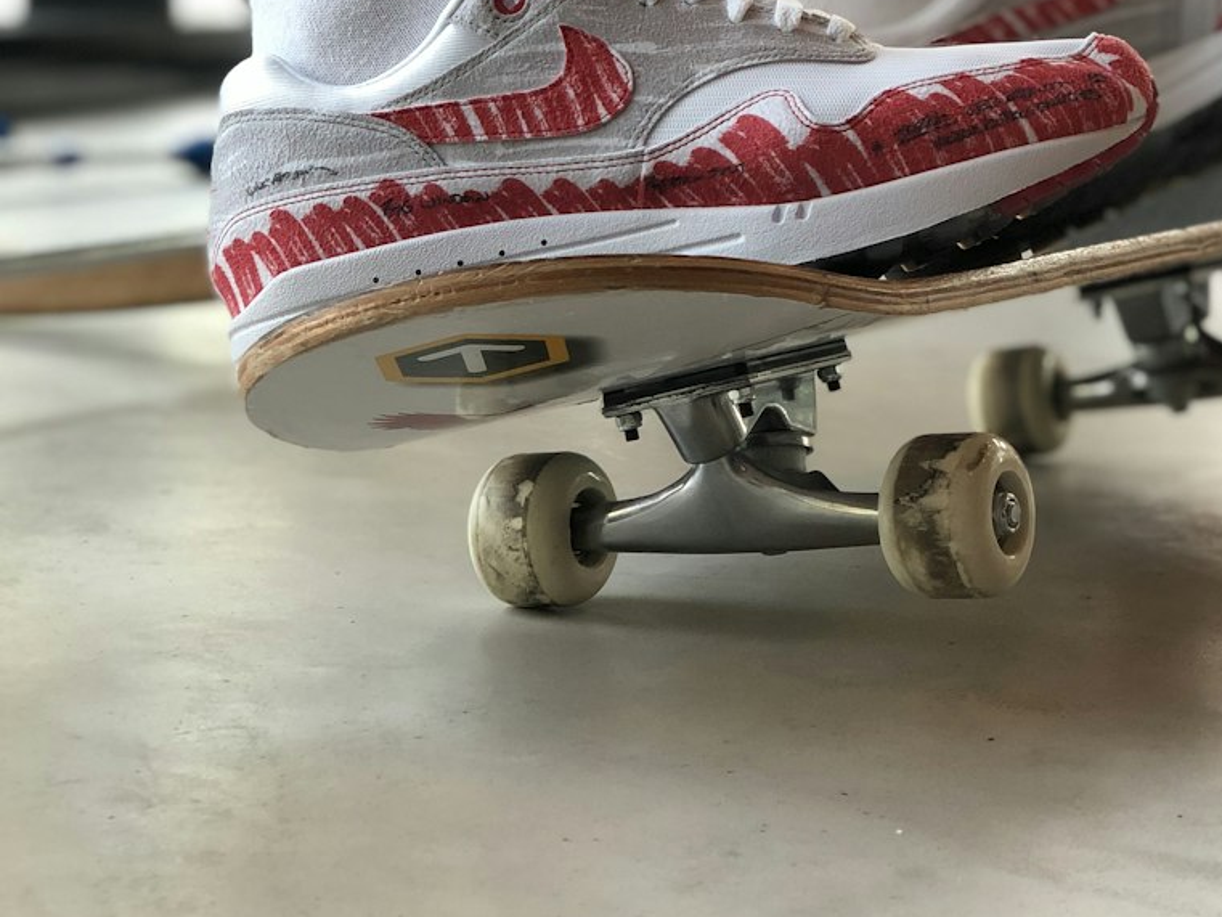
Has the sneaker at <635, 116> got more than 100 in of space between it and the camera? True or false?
false
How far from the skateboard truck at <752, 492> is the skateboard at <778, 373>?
Just about 2.1 in.
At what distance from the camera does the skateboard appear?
The camera is 47.9 in from the skateboard.
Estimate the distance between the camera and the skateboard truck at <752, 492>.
Close to 49.0 in.
